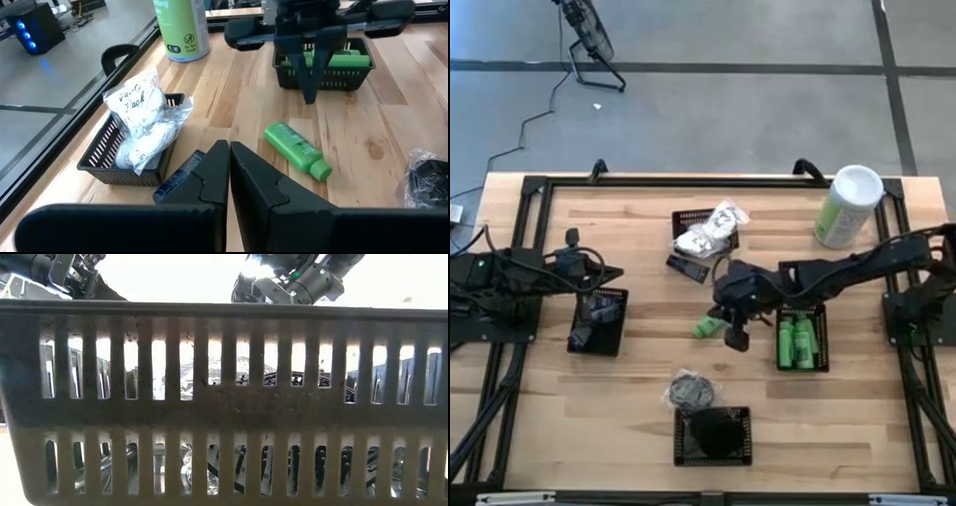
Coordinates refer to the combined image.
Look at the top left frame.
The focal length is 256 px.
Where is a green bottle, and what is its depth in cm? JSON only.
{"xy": [297, 149], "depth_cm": 33.0}
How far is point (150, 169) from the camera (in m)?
0.322
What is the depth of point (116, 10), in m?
4.347
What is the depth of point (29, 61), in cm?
319.8
